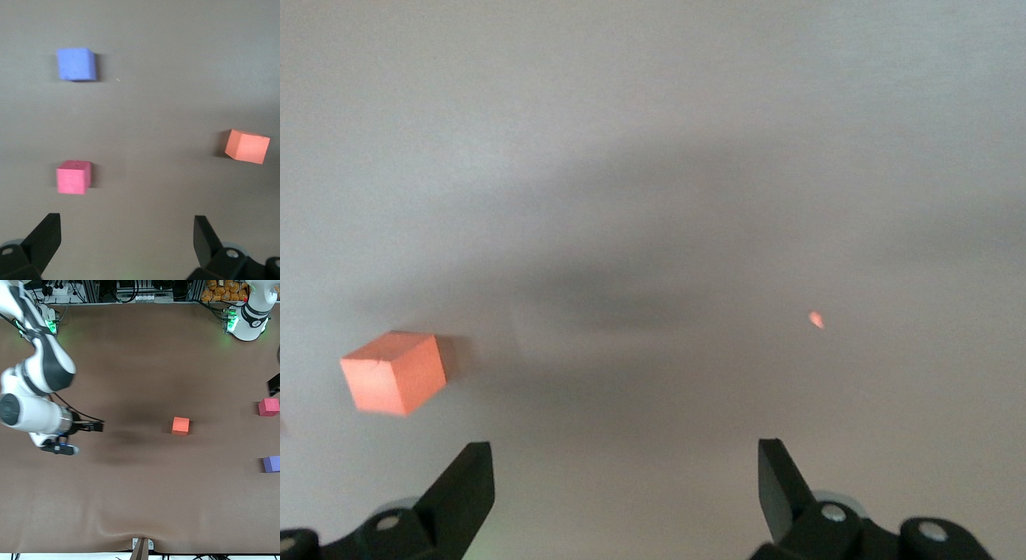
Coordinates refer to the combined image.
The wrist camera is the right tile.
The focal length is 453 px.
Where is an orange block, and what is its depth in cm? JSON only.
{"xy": [394, 370], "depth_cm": 42.3}
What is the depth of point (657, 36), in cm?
31.2
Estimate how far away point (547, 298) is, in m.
0.42
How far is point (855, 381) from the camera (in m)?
0.36
